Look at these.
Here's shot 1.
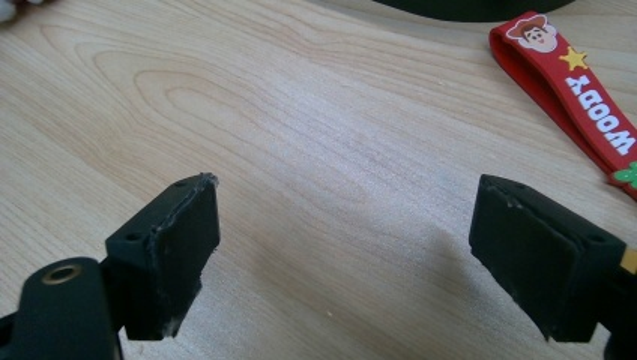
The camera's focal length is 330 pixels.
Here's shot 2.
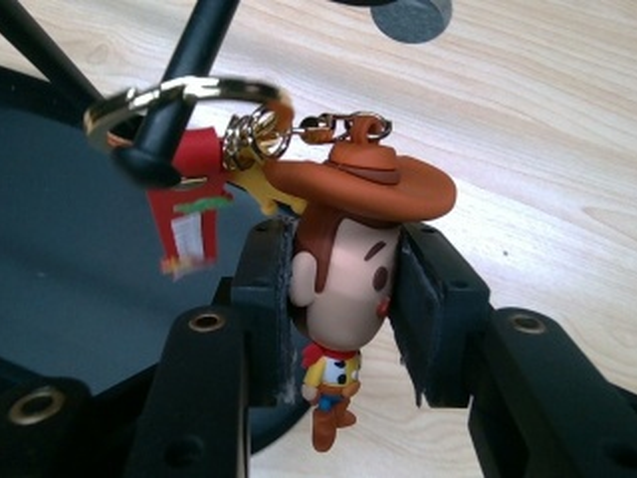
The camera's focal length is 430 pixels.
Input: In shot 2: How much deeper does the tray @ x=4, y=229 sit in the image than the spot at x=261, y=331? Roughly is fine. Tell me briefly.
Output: Depth difference is 16 centimeters.
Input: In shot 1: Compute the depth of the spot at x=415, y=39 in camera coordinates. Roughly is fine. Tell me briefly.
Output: Somewhere near 15 centimeters.
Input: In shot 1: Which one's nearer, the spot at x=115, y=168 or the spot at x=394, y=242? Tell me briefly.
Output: It looks like the spot at x=394, y=242 is nearer.
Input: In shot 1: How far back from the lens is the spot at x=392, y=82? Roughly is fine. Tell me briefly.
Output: The spot at x=392, y=82 sits about 14 centimeters away.
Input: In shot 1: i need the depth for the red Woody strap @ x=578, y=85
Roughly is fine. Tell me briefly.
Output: Maybe 12 centimeters.
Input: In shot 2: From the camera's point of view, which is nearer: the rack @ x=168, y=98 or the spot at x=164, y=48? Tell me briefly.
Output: That would be the rack @ x=168, y=98.
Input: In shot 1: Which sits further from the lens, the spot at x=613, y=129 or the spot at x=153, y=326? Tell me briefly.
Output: The spot at x=613, y=129 is further away.
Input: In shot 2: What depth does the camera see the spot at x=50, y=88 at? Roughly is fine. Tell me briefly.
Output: About 24 centimeters.
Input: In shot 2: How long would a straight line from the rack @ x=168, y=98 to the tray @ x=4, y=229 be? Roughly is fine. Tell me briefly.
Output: Estimated: 21 centimeters.
